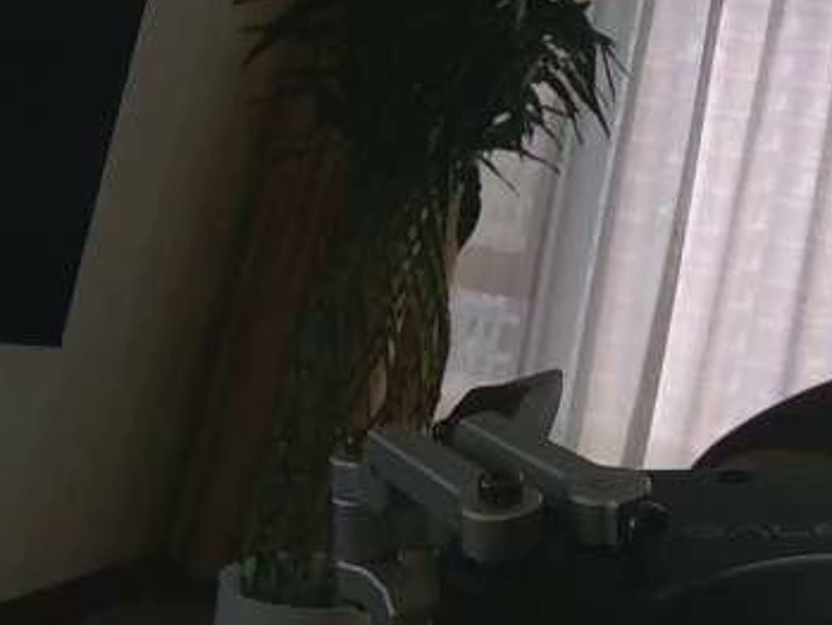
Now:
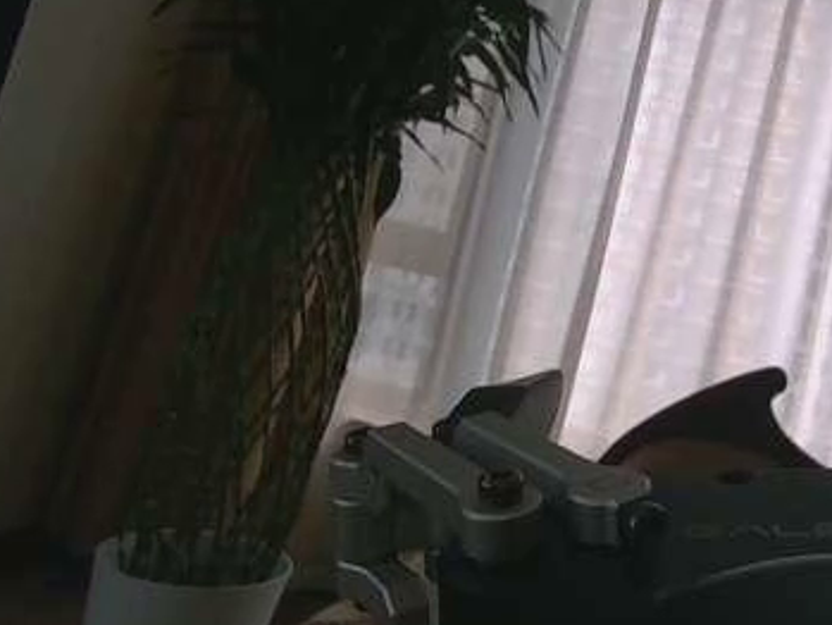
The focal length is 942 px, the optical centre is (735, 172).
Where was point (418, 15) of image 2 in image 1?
[489, 48]
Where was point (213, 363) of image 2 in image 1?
[316, 393]
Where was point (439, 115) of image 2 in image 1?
[515, 144]
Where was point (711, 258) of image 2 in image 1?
[784, 266]
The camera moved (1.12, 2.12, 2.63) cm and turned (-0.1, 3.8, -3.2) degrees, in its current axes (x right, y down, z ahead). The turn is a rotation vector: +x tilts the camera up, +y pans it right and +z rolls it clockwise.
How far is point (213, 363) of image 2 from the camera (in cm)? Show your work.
Match in image 1: (316, 393)
Lens distortion: small
With the camera's turn undone = (316, 393) rotated by (0.1, -3.8, 3.2) degrees = (227, 372)
Shift in x = 227 - 213 = 14 px
Pixels from centre = 227 - 735 = -508 px
Depth = (focal length · move right - pixels from centre · move ahead) / shift = (942 · 1.12 - (-508) · 2.63) / 14 = (1055.04 - (-1336.04)) / 14 = 2391.08 / 14 = 170.8 cm
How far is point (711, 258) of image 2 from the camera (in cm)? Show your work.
Match in image 1: (784, 266)
Lens distortion: small
With the camera's turn undone = (784, 266) rotated by (0.1, -3.8, 3.2) degrees = (716, 265)
Shift in y = 265 - 258 = 7 px, too small to triangulate
Depth by eye ≈ 242.1 cm
